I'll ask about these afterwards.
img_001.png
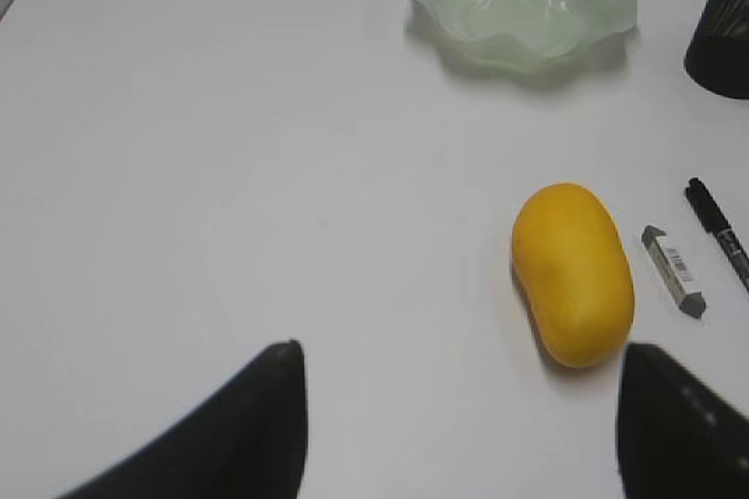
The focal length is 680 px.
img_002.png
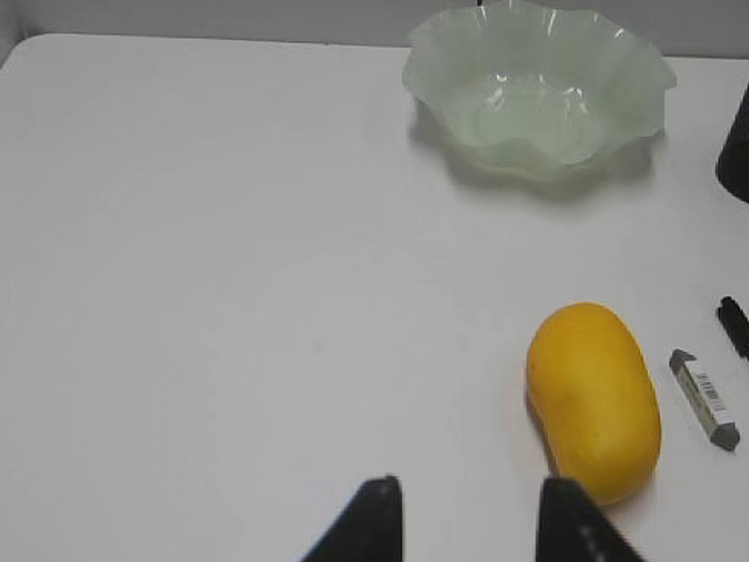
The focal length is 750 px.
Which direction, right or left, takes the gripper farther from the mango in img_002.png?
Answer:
left
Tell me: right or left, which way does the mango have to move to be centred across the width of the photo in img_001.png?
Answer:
left
